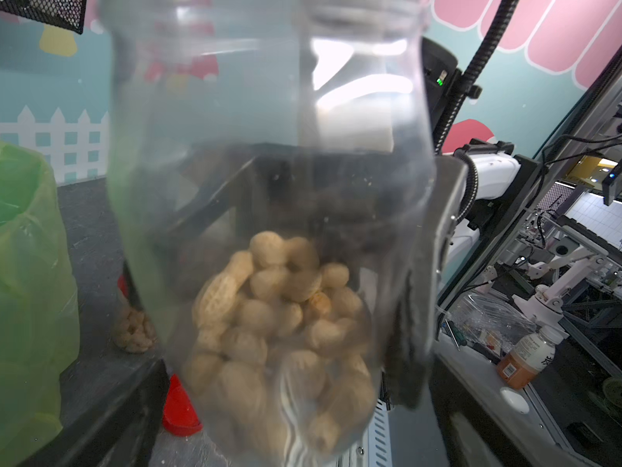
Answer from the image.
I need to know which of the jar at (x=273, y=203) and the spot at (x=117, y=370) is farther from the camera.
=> The spot at (x=117, y=370) sits farther back.
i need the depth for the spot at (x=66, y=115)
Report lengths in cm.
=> I'd estimate 55.7 cm.
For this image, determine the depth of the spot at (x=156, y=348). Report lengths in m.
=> It's about 0.384 m away.
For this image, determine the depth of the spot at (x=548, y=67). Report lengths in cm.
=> It's about 57.5 cm away.
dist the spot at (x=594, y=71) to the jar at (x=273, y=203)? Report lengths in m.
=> approx 0.829 m
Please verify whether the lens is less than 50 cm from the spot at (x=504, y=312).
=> no
